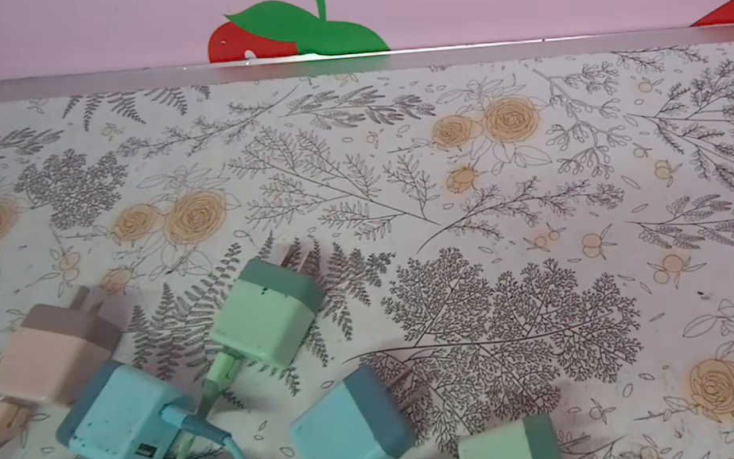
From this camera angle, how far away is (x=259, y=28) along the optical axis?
45.5 cm

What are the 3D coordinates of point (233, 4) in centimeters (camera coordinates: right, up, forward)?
(-9.4, 15.9, 44.1)

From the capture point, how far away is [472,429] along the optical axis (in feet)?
0.87

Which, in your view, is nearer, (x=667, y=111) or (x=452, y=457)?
(x=452, y=457)

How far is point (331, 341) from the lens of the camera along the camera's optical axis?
314mm

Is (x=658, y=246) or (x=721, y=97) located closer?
(x=658, y=246)

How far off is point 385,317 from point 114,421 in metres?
0.14

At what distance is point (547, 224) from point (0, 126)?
0.42 metres

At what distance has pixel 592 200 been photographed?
1.009 feet

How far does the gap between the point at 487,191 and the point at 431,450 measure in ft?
0.49

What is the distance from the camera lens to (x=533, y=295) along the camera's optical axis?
290 mm

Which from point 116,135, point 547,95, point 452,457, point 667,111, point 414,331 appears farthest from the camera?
point 116,135

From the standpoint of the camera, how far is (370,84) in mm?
408

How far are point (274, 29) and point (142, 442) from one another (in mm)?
294

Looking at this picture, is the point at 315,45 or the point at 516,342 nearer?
the point at 516,342

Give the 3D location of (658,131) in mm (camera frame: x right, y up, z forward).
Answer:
(190, 61, 317)

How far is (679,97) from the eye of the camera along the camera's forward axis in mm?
325

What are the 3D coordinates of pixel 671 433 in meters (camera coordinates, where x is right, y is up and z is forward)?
(0.147, -0.094, 0.234)

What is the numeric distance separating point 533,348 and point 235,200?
0.22 m

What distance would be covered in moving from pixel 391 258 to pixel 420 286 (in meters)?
0.03

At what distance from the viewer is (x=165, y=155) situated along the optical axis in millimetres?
426

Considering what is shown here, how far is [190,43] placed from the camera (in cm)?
47.9

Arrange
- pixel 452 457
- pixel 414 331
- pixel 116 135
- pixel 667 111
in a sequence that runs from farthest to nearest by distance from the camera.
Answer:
pixel 116 135 → pixel 667 111 → pixel 414 331 → pixel 452 457
